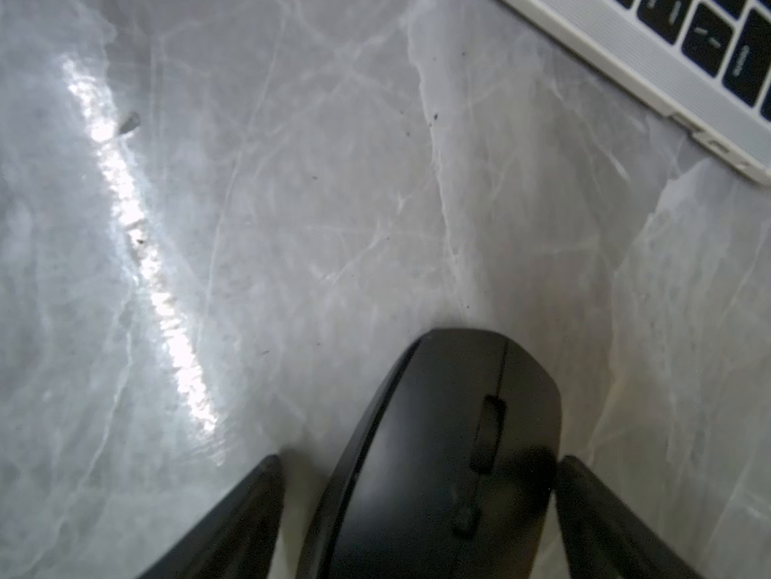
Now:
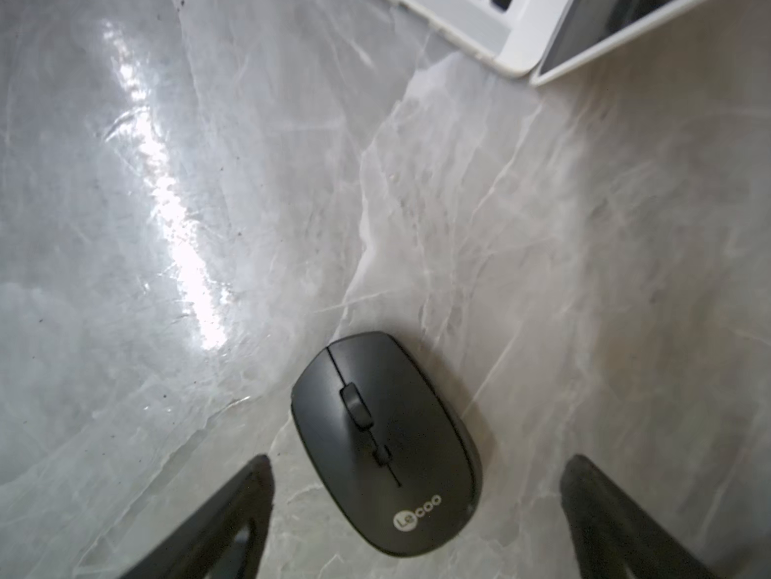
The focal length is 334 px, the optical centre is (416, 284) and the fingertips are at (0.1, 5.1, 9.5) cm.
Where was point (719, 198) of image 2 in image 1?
out of view
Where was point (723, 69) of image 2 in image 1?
out of view
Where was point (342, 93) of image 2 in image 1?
[598, 210]
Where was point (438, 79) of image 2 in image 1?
[688, 188]
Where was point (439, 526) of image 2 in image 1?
out of view
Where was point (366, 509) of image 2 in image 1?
out of view
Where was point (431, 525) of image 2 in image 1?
out of view
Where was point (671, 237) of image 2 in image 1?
out of view
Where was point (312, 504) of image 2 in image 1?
out of view
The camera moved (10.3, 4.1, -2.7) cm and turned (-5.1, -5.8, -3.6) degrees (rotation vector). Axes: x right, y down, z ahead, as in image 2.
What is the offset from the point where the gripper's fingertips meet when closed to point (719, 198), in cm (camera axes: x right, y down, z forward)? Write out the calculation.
Same point in image 1: out of view, so can't triangulate
Depth ≈ 15.5 cm
Right of the camera ≈ 14.1 cm
Down from the camera ≈ -3.7 cm
From the fingertips = (right, down, depth) − fingertips = (14.1, -3.7, 15.5) − (0.1, 5.1, 9.5) = (14.0, -8.8, 6.0) cm
Is that point where the fingertips would close? no
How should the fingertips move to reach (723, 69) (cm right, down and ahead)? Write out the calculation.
Same point in image 1: out of view, so can't triangulate
Depth ≈ 14.4 cm
Right of the camera ≈ 13.3 cm
Down from the camera ≈ -8.7 cm
From the fingertips = (right, down, depth) − fingertips = (13.3, -8.7, 14.4) − (0.1, 5.1, 9.5) = (13.2, -13.8, 4.9) cm
Is that point where the fingertips would close? no
